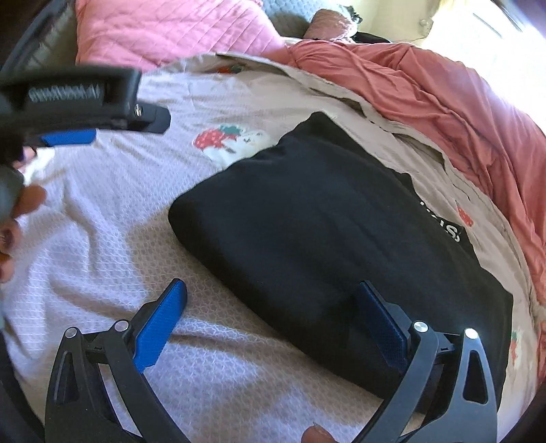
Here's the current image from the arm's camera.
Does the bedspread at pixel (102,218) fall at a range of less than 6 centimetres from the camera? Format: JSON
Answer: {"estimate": false}
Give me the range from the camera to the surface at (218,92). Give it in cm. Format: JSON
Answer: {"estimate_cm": 30.0}
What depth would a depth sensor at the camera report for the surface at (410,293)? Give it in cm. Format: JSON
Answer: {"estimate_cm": 11.7}
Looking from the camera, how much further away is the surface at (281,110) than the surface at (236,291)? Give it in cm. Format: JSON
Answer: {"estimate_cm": 18.2}
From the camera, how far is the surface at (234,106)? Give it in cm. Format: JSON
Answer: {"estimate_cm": 27.6}
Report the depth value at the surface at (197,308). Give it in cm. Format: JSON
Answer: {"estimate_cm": 10.2}
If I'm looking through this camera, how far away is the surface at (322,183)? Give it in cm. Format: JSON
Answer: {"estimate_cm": 15.9}
